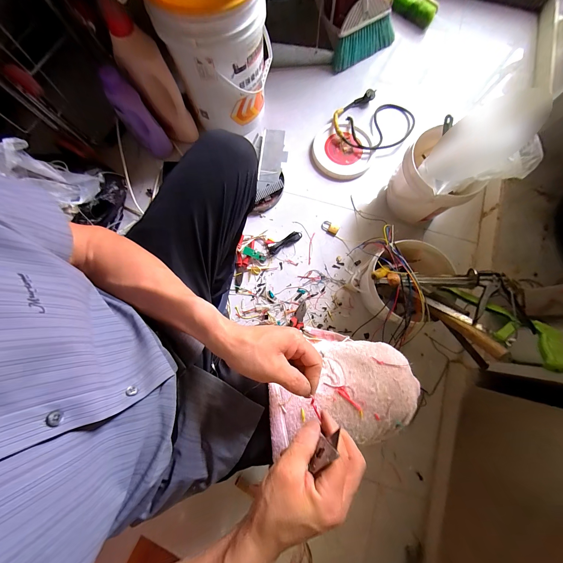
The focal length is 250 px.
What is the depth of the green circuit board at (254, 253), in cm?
82.1
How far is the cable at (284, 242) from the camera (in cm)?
83.8
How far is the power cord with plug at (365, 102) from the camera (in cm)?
94.4
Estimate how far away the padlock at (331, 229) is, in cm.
86.0
